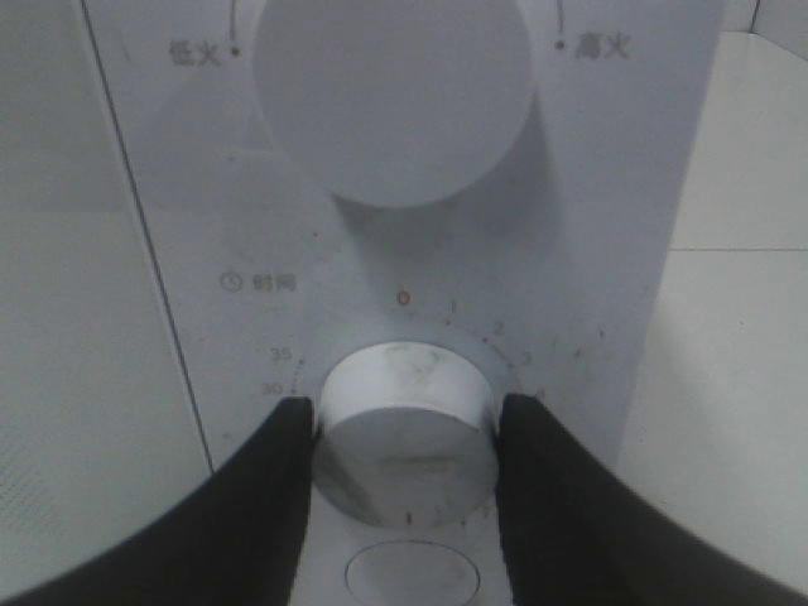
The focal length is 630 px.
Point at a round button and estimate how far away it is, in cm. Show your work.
Position in the image: (410, 580)
Endpoints: (345, 573), (479, 573)
Apparent size = 479 - 345 = 134 px
Physical size ≈ 3.5 cm
Distance from the camera = focal length × physical size / apparent size = 630 × 3.5 / 134 = 16.5 cm
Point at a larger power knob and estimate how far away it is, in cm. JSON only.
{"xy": [394, 95], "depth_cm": 8.5}
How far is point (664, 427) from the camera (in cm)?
27.6
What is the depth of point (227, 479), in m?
0.086
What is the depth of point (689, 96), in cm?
10.0
